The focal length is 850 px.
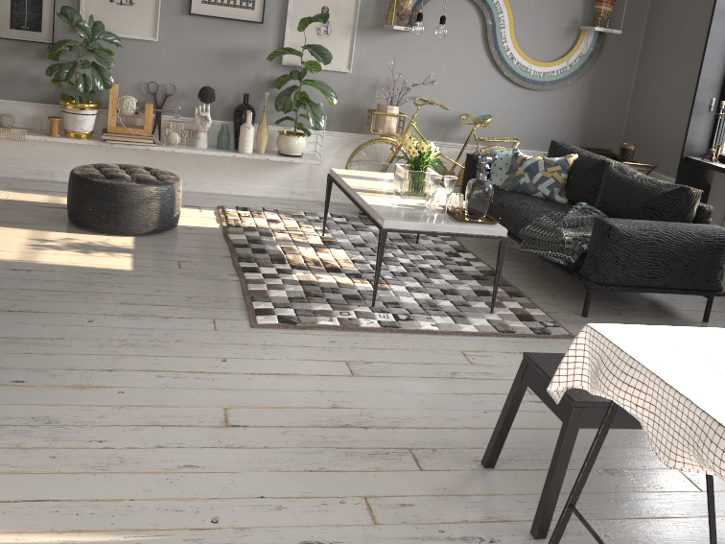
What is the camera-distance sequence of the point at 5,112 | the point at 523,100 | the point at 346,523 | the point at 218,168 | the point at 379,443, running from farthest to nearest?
1. the point at 523,100
2. the point at 218,168
3. the point at 5,112
4. the point at 379,443
5. the point at 346,523

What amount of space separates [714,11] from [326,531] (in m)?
5.49

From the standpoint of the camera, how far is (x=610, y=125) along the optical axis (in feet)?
24.9

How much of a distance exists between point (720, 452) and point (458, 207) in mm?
3164

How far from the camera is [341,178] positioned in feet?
17.9

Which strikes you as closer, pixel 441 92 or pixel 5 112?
pixel 5 112

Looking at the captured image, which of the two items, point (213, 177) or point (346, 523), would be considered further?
point (213, 177)

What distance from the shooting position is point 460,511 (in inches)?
111

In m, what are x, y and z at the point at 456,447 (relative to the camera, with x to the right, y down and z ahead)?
(0.36, 0.66, 3.25)

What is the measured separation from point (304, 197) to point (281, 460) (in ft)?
14.2

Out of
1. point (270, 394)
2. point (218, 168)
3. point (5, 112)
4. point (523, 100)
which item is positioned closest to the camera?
point (270, 394)

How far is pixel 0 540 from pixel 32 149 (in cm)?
472

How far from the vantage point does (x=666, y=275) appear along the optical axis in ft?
16.3

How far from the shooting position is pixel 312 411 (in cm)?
338

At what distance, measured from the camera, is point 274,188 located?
7037mm

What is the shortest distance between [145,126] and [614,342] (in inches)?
195

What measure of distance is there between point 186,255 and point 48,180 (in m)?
2.08

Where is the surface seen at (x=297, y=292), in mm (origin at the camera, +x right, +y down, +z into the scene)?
(-356, 109, 4673)

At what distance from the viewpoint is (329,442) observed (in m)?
3.15

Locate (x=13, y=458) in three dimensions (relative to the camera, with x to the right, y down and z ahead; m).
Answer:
(-1.13, 0.60, 2.77)

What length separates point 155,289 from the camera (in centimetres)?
450

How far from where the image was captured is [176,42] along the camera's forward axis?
6.51m

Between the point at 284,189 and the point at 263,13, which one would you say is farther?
the point at 284,189
